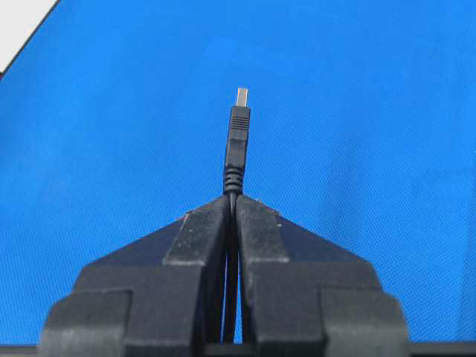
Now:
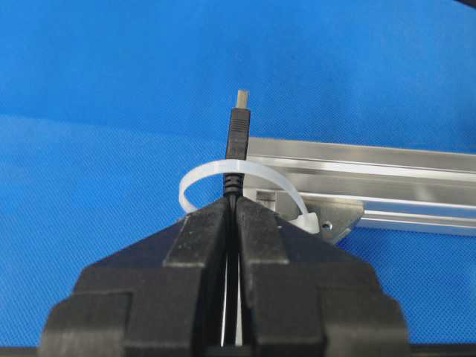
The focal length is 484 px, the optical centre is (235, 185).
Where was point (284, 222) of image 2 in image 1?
on the gripper
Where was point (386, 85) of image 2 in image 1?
out of view
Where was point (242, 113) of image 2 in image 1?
moved
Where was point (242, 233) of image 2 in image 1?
on the gripper
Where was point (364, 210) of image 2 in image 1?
out of view
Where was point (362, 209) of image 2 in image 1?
out of view
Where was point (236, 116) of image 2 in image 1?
moved
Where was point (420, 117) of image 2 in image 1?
out of view
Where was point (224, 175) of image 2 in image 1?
moved
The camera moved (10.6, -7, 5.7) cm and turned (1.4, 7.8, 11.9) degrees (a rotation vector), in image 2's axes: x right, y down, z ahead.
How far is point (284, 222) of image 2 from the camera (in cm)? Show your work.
Same point in image 1: it moves with the camera, so can't triangulate
Depth ≈ 12.5 cm
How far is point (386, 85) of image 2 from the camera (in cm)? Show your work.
Same point in image 1: out of view, so can't triangulate
Depth ≈ 27.3 cm
